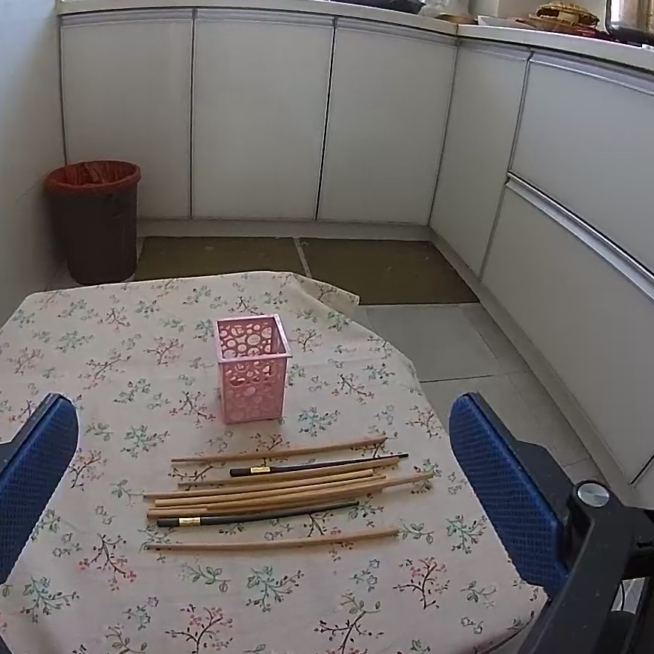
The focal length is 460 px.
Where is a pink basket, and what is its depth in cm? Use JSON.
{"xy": [243, 391], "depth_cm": 49.0}
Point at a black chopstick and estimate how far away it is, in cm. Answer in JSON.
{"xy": [284, 513], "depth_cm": 40.8}
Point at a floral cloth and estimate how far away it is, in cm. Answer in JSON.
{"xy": [168, 644], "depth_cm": 27.8}
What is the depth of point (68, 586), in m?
0.311
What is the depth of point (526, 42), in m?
0.869
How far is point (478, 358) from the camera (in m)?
1.046
